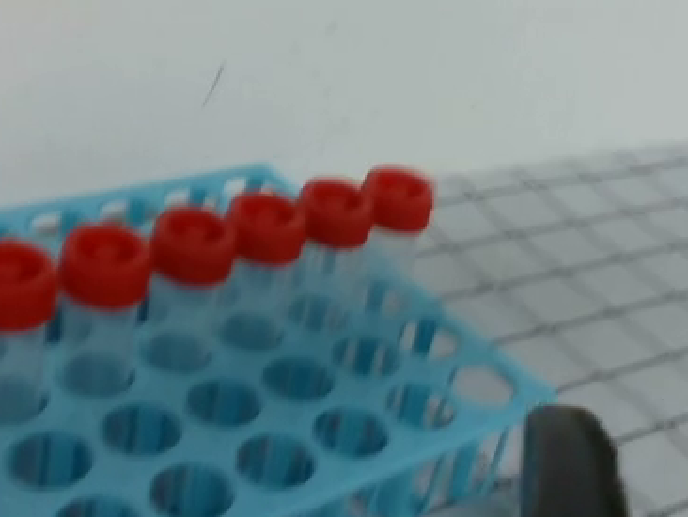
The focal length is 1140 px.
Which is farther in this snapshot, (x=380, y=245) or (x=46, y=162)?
(x=46, y=162)

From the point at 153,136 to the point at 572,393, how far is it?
0.252 metres

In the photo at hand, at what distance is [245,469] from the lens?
395 millimetres

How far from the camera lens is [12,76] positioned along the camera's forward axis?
54.1 cm

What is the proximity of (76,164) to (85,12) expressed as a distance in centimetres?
8.3

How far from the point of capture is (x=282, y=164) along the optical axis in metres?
0.665

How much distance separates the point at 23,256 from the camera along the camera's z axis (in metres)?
0.370

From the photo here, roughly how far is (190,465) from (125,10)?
0.262 meters

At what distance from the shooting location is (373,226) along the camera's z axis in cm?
45.9

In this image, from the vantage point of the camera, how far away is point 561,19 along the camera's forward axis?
73.1 cm

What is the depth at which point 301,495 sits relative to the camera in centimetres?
37.5

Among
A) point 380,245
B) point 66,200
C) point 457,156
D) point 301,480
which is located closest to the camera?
point 301,480

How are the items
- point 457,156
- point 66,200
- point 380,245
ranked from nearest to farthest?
1. point 380,245
2. point 66,200
3. point 457,156

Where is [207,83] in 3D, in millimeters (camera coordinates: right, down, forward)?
(-72, -93, 605)

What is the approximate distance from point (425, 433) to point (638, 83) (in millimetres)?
476

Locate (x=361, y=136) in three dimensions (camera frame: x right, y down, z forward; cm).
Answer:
(1.1, -7.4, 68.8)

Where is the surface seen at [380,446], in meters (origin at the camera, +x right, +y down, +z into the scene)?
(0.013, 0.068, 0.415)

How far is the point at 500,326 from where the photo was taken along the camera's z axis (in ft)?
1.942

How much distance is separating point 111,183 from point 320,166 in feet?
0.437

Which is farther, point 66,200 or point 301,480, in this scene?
point 66,200

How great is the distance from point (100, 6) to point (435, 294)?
0.740 ft

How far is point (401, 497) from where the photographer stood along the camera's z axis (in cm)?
43.4

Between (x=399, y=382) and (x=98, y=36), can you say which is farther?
(x=98, y=36)
